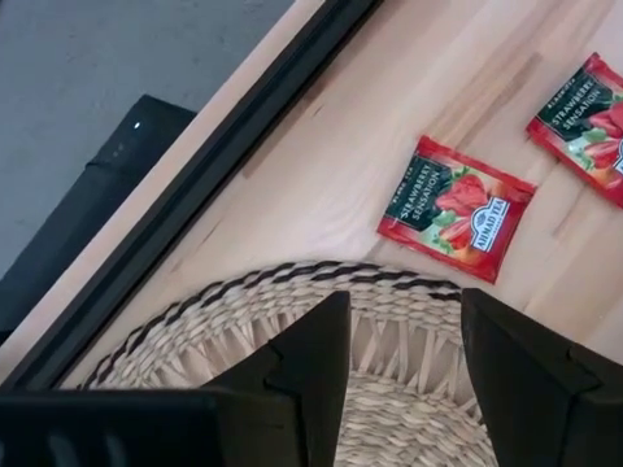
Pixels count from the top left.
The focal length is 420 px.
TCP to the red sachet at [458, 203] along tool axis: 14 centimetres
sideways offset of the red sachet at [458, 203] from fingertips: 4 centimetres right
